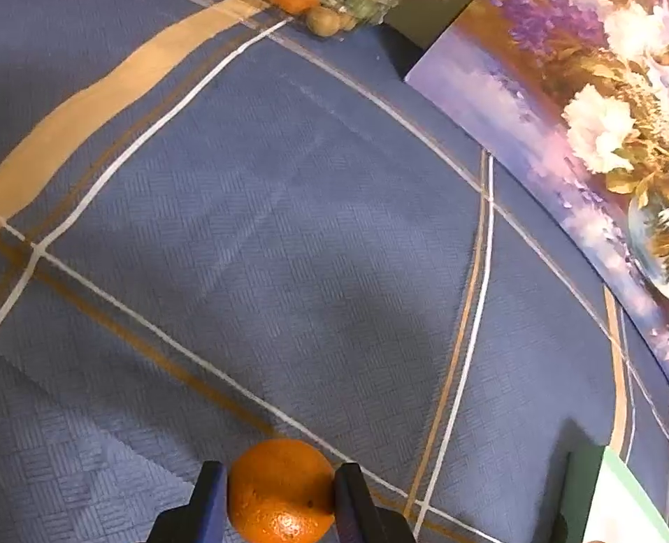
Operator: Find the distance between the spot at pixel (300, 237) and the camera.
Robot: 199 mm, roughly.
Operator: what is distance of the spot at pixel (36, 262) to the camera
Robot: 132 mm.
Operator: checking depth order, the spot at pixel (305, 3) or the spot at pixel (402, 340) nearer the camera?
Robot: The spot at pixel (402, 340) is closer to the camera.
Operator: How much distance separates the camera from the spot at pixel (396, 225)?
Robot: 238 mm from the camera.
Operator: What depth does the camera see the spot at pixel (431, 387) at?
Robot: The spot at pixel (431, 387) sits about 206 mm away.
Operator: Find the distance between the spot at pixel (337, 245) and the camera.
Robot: It's 209 mm away.
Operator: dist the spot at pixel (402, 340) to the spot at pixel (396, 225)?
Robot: Just about 67 mm.
